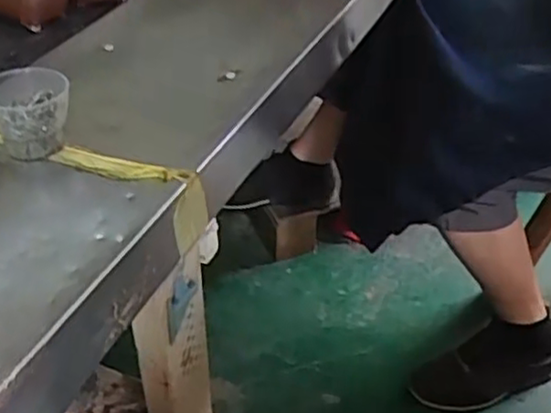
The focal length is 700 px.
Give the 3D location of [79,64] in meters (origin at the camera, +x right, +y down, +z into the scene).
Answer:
(-0.194, -0.140, 0.686)

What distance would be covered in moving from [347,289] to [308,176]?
23.4cm

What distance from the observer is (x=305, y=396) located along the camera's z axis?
46.37 inches

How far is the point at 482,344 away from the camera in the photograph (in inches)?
47.32

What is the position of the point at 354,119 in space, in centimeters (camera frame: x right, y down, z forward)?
(12.8, -14.2, 114.3)

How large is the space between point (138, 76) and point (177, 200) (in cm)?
24.1

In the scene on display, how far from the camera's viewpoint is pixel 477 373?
1.177m

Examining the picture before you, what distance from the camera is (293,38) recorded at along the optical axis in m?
0.882

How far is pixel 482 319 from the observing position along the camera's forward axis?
1.308 m

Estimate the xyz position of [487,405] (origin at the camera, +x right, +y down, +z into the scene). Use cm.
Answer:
(35.0, 32.8, 116.2)

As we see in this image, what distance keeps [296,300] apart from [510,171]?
1.781 ft

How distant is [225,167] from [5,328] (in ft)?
2.110

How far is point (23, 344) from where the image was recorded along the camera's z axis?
0.387 meters

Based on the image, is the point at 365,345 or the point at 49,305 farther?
the point at 365,345

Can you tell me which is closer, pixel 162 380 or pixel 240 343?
pixel 162 380

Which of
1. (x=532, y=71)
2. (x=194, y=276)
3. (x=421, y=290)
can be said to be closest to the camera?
(x=194, y=276)

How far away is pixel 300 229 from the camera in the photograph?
143.9 cm

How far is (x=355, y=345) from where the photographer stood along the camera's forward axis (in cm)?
123.8

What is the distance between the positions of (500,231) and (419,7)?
0.350 meters

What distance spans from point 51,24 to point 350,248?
0.826 meters

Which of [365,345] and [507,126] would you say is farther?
[365,345]

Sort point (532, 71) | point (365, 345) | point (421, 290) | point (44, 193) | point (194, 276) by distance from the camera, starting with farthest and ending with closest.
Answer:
point (421, 290) → point (365, 345) → point (532, 71) → point (194, 276) → point (44, 193)

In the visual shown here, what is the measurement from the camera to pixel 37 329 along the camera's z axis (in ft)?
1.299
